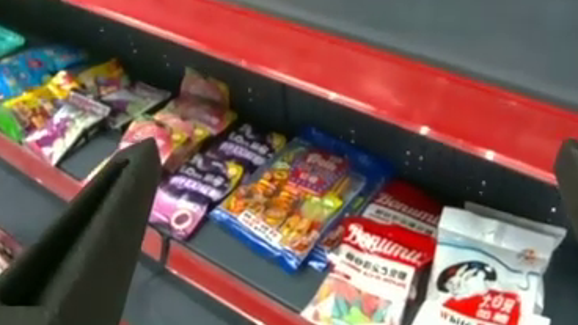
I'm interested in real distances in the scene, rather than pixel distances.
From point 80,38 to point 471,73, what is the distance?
107.2 centimetres

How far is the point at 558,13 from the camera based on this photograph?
0.362 m

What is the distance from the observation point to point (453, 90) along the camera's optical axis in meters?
0.305

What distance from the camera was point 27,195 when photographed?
1.390 metres

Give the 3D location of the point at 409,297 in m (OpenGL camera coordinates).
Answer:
(0.153, -0.171, -0.641)

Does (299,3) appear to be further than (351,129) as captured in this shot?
No

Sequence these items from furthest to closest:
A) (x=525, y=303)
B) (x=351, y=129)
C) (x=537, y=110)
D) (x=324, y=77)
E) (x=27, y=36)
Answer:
(x=27, y=36), (x=351, y=129), (x=525, y=303), (x=324, y=77), (x=537, y=110)

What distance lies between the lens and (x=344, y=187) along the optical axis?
77.5cm

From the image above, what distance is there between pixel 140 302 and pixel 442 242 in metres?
0.745

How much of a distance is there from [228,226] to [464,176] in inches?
13.92

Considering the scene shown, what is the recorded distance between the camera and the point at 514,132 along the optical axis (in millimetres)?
292

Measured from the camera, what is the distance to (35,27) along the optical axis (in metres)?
1.279

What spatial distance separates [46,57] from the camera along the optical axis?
1.136 metres

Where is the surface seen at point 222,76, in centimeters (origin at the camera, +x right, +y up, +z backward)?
(-11.8, 15.7, -95.9)

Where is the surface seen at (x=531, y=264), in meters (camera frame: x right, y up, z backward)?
(0.309, -0.130, -0.634)

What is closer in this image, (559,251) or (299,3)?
(299,3)

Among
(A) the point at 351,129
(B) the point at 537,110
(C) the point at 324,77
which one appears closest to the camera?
(B) the point at 537,110

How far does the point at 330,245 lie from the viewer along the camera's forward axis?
720 millimetres

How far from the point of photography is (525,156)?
29.2cm

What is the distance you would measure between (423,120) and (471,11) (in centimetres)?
10.6

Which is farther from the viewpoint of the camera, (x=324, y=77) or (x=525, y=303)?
(x=525, y=303)

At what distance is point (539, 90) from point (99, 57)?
1062mm

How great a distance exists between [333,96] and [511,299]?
15.93 inches
